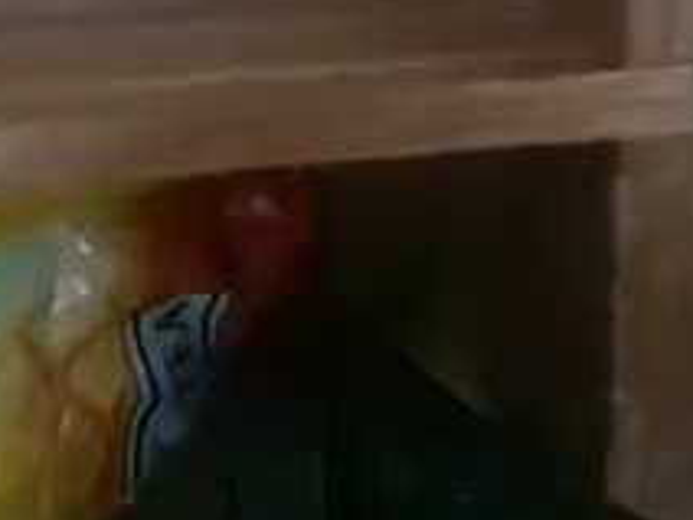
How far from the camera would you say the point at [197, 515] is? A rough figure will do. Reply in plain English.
The camera is 0.07 m from the point at [197, 515].
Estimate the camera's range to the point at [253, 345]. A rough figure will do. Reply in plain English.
About 0.10 m.
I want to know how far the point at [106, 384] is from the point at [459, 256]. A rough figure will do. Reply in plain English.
Estimated: 0.04 m.
